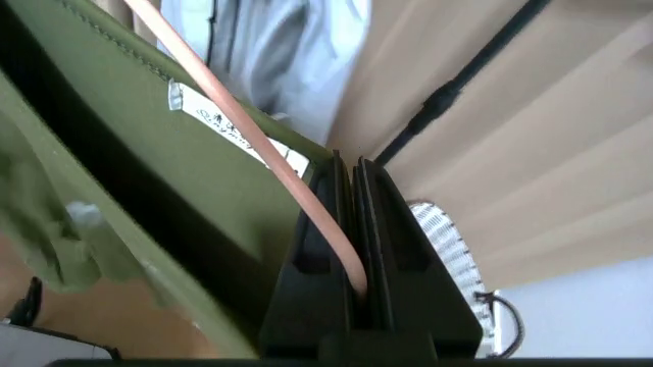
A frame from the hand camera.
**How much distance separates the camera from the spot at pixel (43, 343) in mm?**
586 mm

